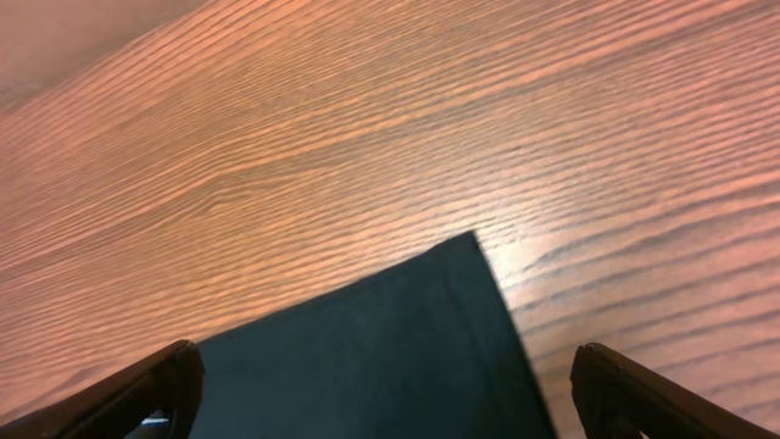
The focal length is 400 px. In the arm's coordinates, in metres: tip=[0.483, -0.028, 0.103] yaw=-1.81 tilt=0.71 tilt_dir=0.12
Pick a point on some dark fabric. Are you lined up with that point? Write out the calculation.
Dark fabric: at (388, 360)
Going straight down, the gripper lands at: (450, 336)
Offset right in the picture ~ -0.033 m
Offset up in the picture ~ -0.012 m
Picture right, in the arm's axes = (cos(yaw), sin(yaw)) = (cos(-1.81), sin(-1.81)) = (-0.237, -0.972)
Picture up, in the arm's axes = (-sin(yaw), cos(yaw)) = (0.972, -0.237)
Move = offset right * picture right + offset up * picture up = -0.033 * (-0.237, -0.972) + (-0.012) * (0.972, -0.237) = (-0.004, 0.035) m
Target = tip + move = (0.483, -0.028) + (-0.004, 0.035) = (0.479, 0.007) m
Length of the move = sqrt((-0.004)**2 + 0.035**2) = 0.035 m
Lined up (within 0.02 m)? 0.035 >= 0.02, so no
